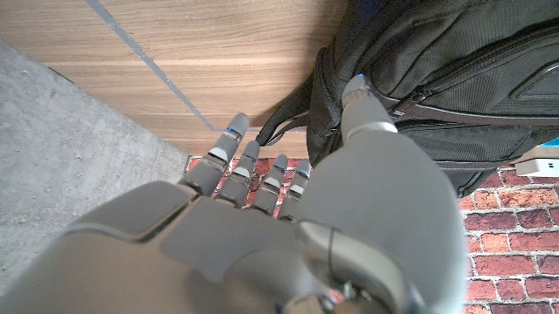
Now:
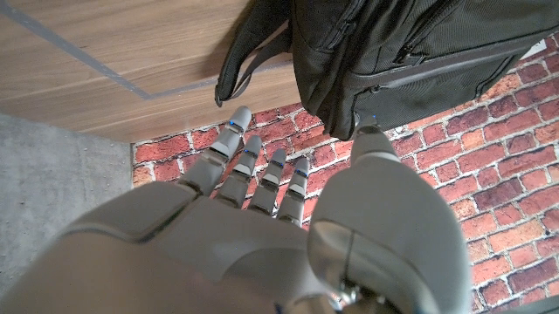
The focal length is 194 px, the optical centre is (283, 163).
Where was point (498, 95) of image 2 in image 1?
[529, 206]
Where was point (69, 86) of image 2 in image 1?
[172, 114]
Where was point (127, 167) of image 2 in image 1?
[180, 171]
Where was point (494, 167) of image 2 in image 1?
[520, 281]
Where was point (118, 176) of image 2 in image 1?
[173, 176]
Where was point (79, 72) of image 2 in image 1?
[181, 109]
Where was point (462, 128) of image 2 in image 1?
[483, 227]
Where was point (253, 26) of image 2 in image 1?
[290, 107]
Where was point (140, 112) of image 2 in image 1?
[204, 137]
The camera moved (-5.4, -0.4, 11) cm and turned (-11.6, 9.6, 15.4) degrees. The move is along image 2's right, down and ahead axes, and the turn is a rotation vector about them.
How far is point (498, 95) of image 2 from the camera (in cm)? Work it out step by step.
In image 1: (529, 206)
Lens distortion: small
Without the rotation = (529, 206) rotated by (11.6, -9.6, -15.4) degrees = (458, 111)
Parallax in x = 458 - 498 = -40 px
Pixels from centre = 458 - 283 = 175 px
Depth = (focal length * move right - pixels from centre * move ahead) / parallax = (194 * (-5.4) - 175 * 11) / (-40) = (-1047.6 - 1925) / (-40) = -2972.6 / (-40) = 74.3 cm
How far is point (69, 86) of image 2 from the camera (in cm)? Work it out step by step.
In image 1: (172, 114)
Lens distortion: small, but non-square pixels can throw off triangulation
Depth by eye: about 32.6 cm
